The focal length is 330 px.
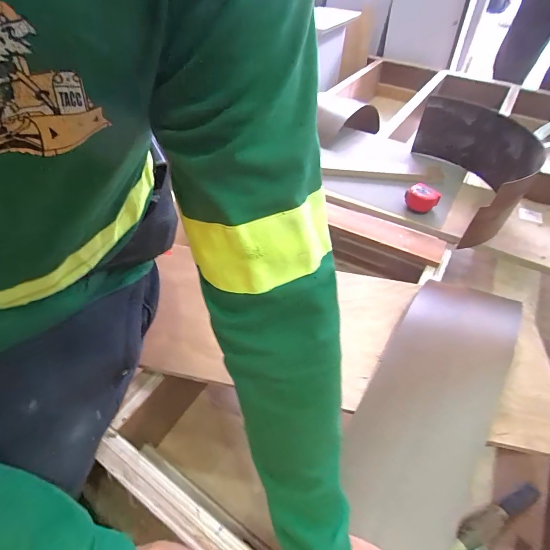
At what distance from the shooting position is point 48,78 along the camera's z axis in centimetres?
15.7

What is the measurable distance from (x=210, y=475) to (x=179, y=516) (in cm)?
15.5

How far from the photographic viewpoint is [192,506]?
0.383 meters

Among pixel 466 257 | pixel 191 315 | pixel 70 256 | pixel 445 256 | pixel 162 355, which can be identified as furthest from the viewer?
pixel 466 257

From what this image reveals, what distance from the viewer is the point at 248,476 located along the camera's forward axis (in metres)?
0.521

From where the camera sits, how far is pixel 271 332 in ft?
0.745

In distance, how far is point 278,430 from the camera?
0.262m

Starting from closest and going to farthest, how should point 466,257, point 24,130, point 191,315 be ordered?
point 24,130 < point 191,315 < point 466,257

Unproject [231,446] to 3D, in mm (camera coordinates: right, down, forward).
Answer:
(-74, 291, 559)

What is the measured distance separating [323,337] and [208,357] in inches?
11.43

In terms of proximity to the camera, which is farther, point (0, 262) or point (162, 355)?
point (162, 355)

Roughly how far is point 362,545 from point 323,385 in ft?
0.715

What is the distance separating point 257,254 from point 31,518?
0.289m

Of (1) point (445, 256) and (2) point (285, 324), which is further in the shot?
(1) point (445, 256)

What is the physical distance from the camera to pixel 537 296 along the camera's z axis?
76.1 cm

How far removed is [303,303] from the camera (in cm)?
23.1

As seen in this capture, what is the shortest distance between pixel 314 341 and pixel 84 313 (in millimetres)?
273

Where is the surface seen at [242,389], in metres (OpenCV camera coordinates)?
(-0.026, 0.091, 0.261)

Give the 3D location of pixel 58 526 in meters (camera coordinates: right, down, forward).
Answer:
(-0.182, 0.212, 0.278)

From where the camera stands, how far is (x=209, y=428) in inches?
22.95

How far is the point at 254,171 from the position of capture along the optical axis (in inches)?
7.50

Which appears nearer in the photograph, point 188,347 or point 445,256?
point 188,347

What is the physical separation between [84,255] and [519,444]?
54.1 cm
